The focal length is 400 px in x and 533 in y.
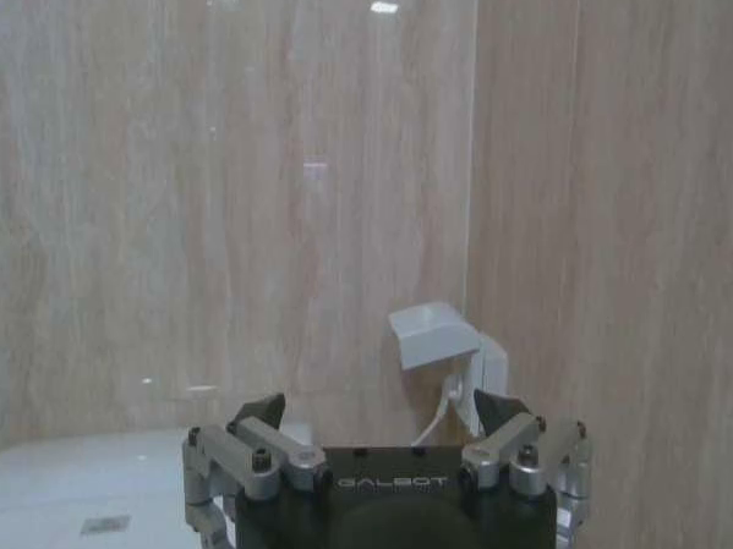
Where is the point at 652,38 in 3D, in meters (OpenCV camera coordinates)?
(0.230, -0.142, 0.317)

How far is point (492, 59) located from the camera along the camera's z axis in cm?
58.1

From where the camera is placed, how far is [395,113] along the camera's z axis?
62.4cm

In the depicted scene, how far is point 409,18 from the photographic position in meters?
0.61

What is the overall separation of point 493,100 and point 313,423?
1.543 feet

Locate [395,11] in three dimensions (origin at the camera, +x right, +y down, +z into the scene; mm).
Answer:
(45, -304, 611)

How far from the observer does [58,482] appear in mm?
448

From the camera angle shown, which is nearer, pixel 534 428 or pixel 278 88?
pixel 534 428

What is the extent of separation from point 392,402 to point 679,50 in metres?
0.51

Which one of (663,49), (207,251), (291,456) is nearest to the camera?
(291,456)

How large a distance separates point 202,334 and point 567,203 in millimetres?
527

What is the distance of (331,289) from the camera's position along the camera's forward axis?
2.086 ft

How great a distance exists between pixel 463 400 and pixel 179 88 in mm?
532

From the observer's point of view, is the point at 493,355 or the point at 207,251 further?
the point at 207,251

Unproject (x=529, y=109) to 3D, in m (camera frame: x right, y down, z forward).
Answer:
(0.201, -0.153, 0.489)

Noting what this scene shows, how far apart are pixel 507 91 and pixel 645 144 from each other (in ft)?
0.80

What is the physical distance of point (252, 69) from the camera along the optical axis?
23.18 inches

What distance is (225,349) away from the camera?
2.054ft

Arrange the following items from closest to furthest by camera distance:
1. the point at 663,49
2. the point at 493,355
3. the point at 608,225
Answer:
the point at 663,49, the point at 608,225, the point at 493,355

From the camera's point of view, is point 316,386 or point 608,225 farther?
point 316,386

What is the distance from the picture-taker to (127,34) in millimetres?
562

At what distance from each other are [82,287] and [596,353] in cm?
68.1

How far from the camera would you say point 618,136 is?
35.0cm
